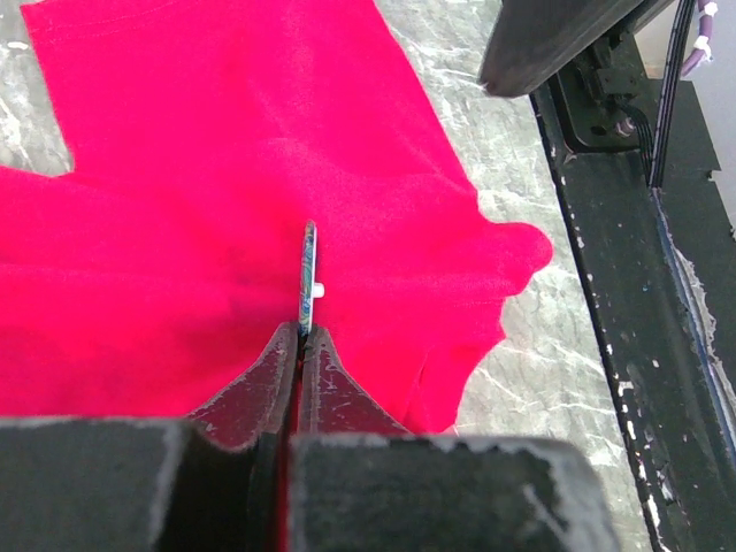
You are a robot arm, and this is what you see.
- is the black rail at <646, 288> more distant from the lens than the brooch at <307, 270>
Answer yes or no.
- Yes.
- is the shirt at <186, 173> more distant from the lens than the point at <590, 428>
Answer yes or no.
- No.
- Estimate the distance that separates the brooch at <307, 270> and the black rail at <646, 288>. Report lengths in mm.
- About 235 mm.
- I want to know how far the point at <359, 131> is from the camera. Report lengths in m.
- About 0.257 m.
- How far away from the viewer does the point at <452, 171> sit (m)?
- About 0.270 m.
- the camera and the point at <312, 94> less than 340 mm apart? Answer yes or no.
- Yes.
